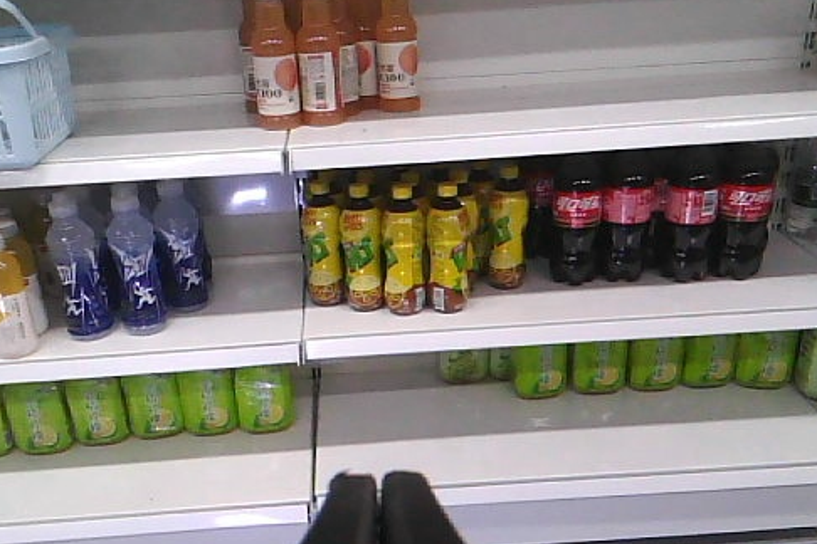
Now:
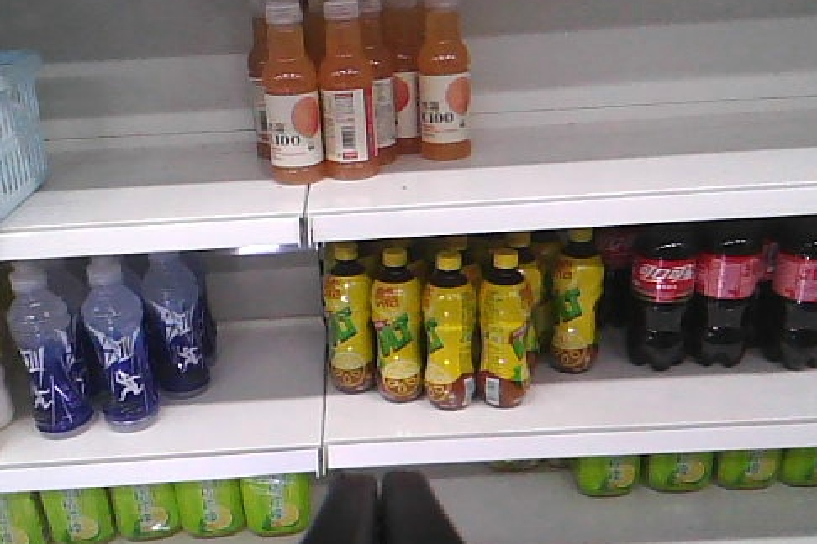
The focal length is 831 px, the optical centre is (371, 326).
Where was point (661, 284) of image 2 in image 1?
[574, 212]
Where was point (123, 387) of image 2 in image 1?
[139, 297]
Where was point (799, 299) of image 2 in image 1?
[684, 223]
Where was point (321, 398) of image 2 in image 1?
[301, 310]
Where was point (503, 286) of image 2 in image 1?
[445, 211]
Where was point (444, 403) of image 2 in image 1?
[400, 309]
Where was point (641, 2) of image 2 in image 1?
out of view
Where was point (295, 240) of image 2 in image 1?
[278, 169]
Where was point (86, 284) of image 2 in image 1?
[109, 213]
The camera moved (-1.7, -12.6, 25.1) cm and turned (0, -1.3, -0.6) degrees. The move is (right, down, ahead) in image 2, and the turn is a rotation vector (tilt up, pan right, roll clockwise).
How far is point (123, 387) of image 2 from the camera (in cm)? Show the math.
In image 1: (139, 297)
Lens distortion: small
With the camera's turn undone = (139, 297) rotated by (0, 1.3, 0.6) degrees = (160, 295)
Parallax in y = 295 - 387 = -92 px
Pixels from centre = 295 - 326 = -31 px
Depth = (focal length * move down - pixels from centre * move ahead) / parallax = (831 * (-12.6) - (-31) * 25.1) / (-92) = (-10470.6 - (-778.1)) / (-92) = -9692.5 / (-92) = 105.4 cm
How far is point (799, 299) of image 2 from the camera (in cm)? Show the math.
In image 1: (684, 223)
Lens distortion: small
With the camera's turn undone = (684, 223) rotated by (0, 1.3, 0.6) degrees = (707, 225)
Parallax in x = 707 - 799 = -92 px
Pixels from centre = 707 - 371 = 336 px
Depth = (focal length * move right - pixels from centre * move ahead) / parallax = (831 * (-1.7) - 336 * 25.1) / (-92) = (-1412.7 - 8433.6) / (-92) = -9846.3 / (-92) = 107.0 cm
